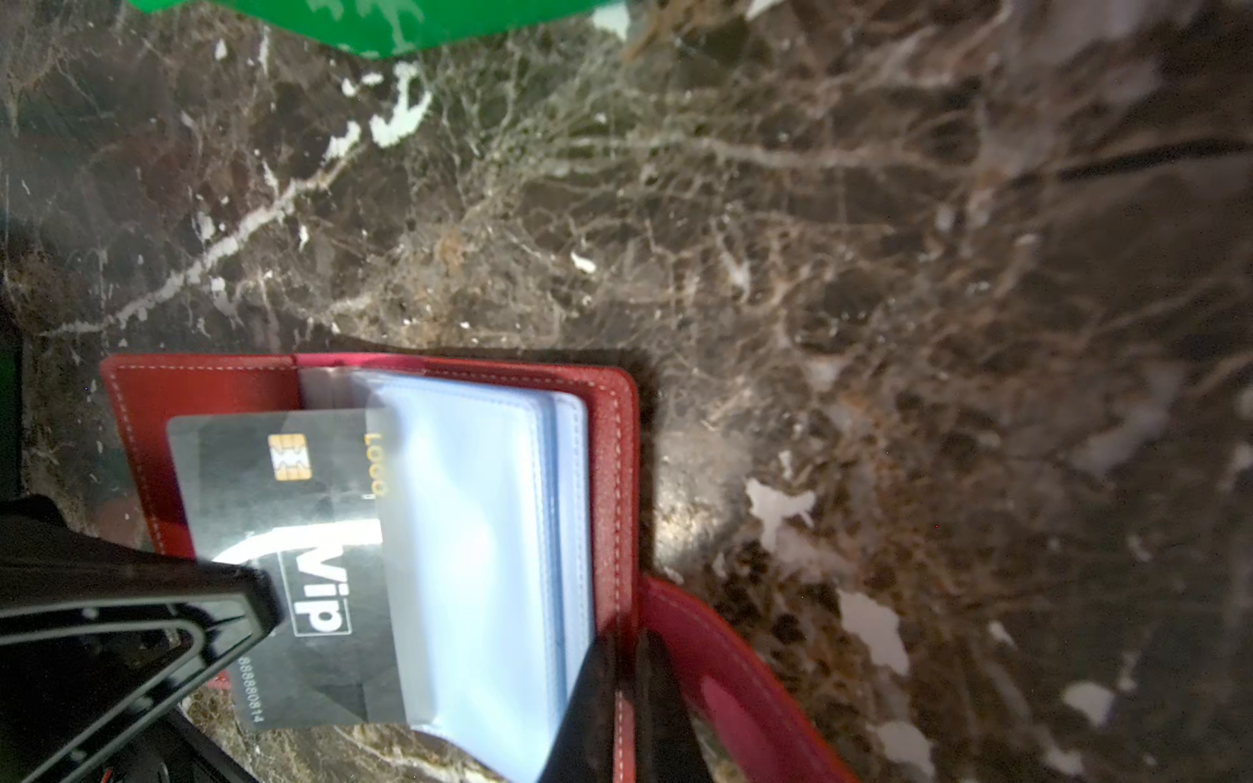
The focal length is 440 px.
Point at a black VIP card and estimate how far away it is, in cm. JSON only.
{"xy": [276, 482], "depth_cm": 10.8}
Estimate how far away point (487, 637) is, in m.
0.102
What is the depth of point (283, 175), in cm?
12.7
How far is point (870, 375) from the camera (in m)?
0.071
